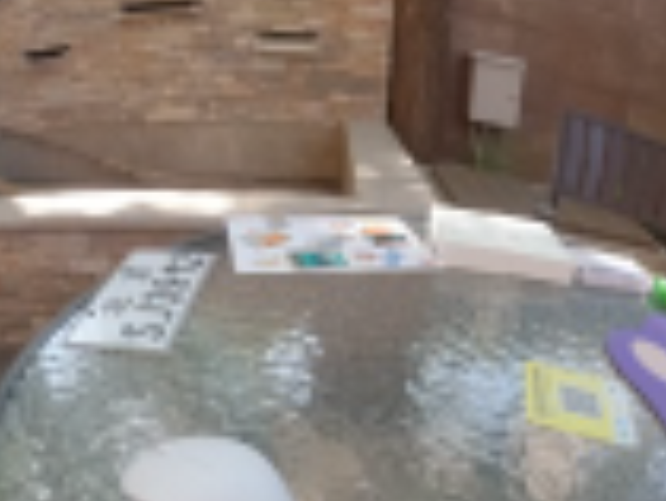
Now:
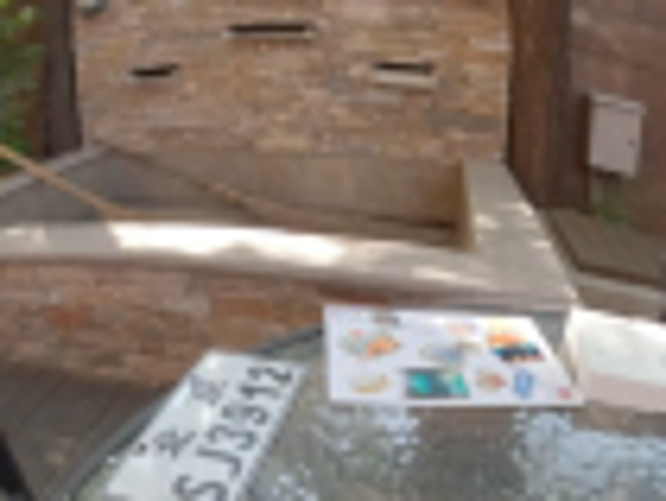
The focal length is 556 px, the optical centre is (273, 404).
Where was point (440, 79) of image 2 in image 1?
[323, 45]
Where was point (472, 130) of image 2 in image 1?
[353, 91]
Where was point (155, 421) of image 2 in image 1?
[97, 297]
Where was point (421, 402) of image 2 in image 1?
[308, 270]
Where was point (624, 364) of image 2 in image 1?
[477, 239]
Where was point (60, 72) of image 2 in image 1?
out of view
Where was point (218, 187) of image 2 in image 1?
[109, 160]
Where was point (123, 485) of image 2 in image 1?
[82, 335]
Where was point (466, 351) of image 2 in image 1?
[343, 240]
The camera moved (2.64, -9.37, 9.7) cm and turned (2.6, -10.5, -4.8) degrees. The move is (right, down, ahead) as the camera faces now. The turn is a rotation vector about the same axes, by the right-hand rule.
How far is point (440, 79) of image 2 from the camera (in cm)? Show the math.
Same point in image 1: (323, 45)
Lens distortion: too large to triangulate
Depth by eye ≈ 247.1 cm
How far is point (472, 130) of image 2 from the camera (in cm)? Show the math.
Same point in image 1: (353, 91)
Lens distortion: too large to triangulate
Depth by eye ≈ 257.8 cm
